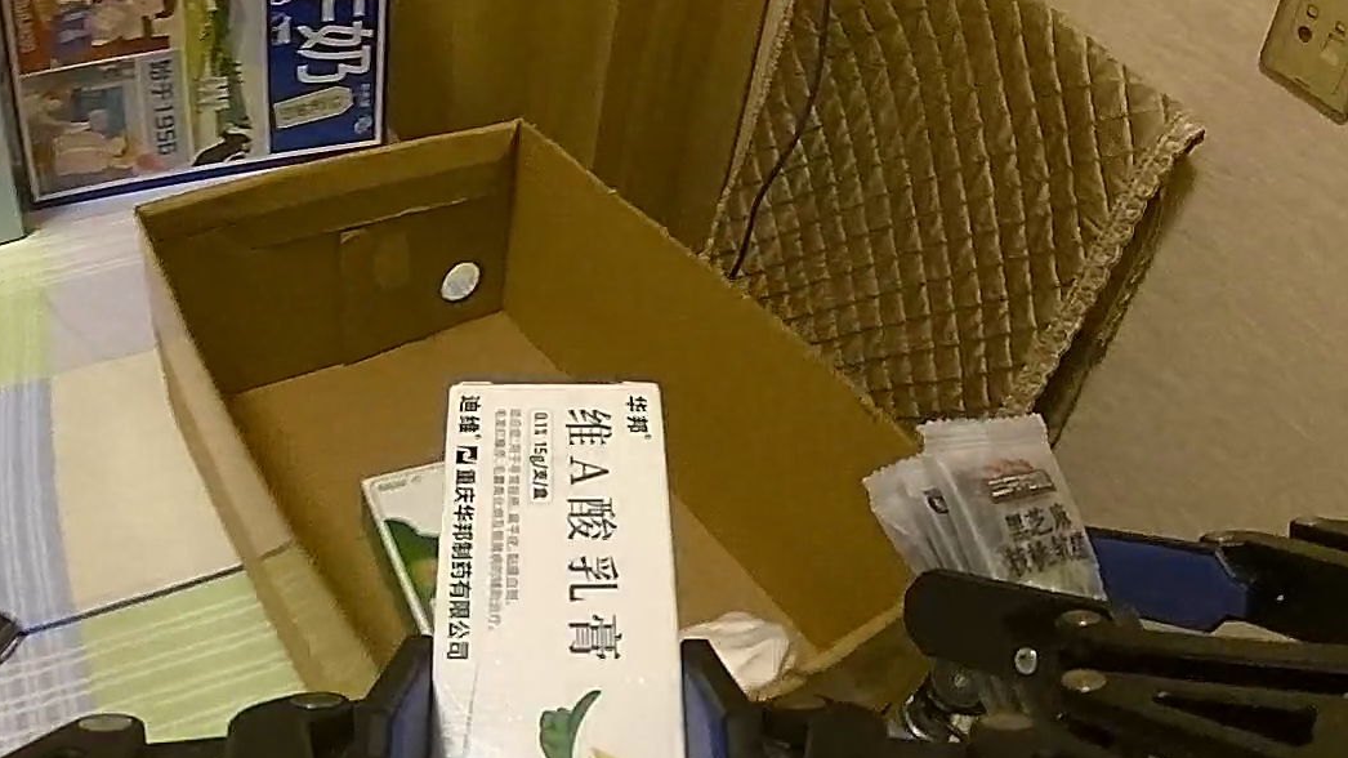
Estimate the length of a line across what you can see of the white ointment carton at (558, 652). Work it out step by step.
Physical size ≈ 3.7 cm
Endpoints: (433, 652), (678, 652)
Size in the image = 678 − 433 = 245 px
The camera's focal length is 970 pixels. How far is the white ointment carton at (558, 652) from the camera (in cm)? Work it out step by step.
Depth = focal length × physical size ÷ size in the image = 970 × 3.7 ÷ 245 = 14.6 cm
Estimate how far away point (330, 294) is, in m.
0.506
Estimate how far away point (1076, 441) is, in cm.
81.1
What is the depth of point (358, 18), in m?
0.649
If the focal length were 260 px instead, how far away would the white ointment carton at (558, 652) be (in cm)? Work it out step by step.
Depth = focal length × physical size ÷ size in the image = 260 × 3.7 ÷ 245 = 3.9 cm
